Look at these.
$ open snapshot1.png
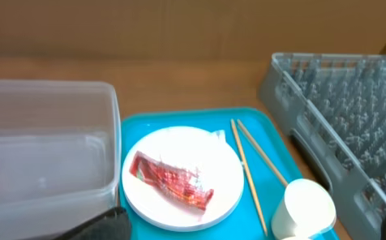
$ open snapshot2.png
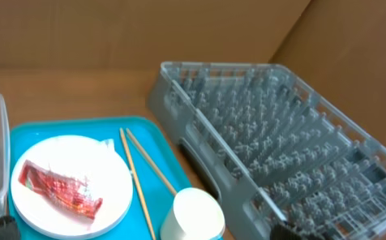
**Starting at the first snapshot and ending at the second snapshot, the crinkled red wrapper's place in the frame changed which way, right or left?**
left

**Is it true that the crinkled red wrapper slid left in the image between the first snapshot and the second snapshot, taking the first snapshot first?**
yes

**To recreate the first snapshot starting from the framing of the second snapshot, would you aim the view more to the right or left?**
left

